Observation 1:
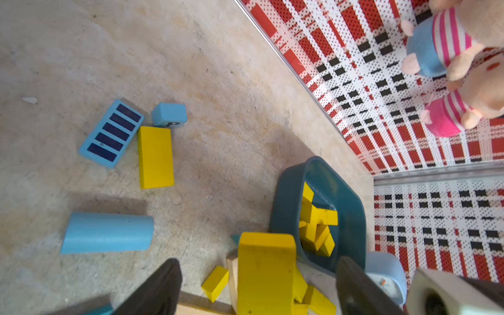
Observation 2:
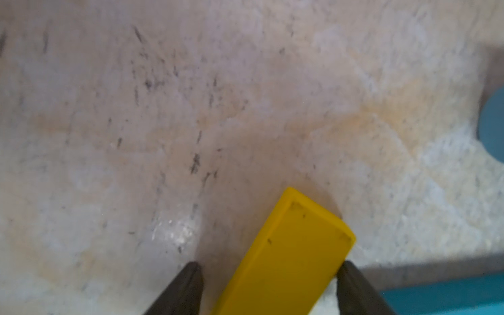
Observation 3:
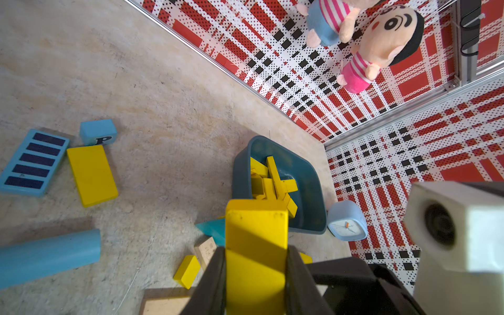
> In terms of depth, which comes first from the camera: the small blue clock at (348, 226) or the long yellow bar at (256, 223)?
long yellow bar
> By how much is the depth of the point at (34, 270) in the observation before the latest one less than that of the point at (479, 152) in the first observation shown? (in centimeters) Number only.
45
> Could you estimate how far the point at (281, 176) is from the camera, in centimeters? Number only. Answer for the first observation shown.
36
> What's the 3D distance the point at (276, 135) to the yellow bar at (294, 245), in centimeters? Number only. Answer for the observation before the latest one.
4
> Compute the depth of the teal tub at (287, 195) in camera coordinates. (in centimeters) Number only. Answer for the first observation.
31
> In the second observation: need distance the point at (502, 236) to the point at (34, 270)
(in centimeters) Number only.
20
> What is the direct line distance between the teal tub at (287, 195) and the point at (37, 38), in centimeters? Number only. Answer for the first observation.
32
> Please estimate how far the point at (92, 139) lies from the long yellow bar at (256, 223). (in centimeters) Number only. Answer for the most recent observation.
22
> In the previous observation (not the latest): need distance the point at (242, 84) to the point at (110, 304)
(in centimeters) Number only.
11
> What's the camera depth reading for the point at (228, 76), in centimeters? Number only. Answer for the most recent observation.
48
